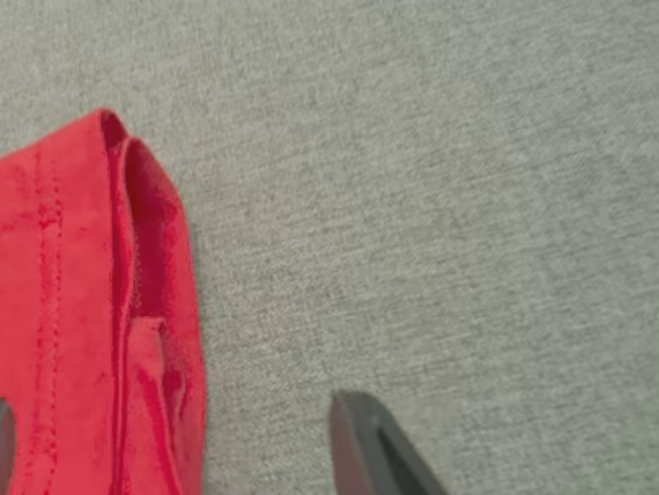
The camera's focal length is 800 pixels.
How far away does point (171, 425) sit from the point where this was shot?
Approximately 14.4cm
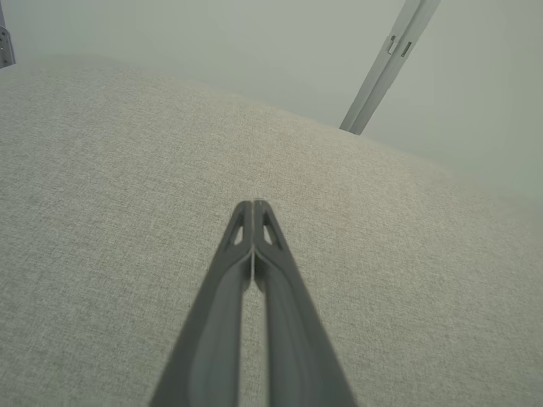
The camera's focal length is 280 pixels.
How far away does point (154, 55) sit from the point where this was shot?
Approximately 68.5cm
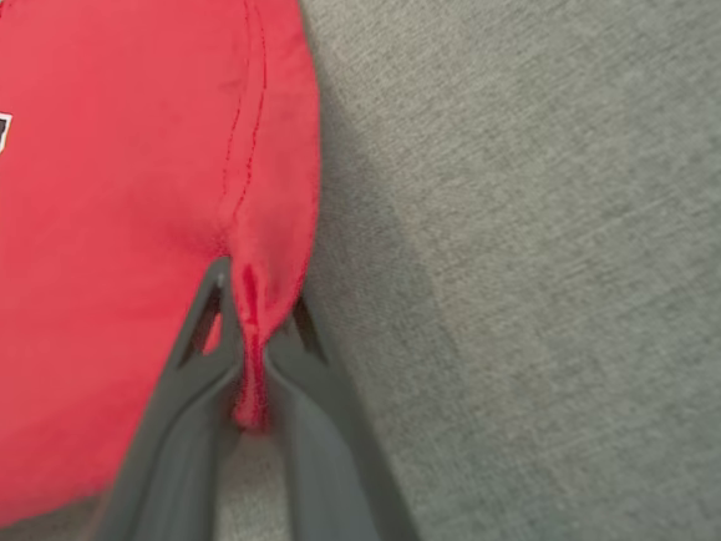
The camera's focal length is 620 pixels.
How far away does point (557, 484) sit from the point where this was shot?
Approximately 11.1cm
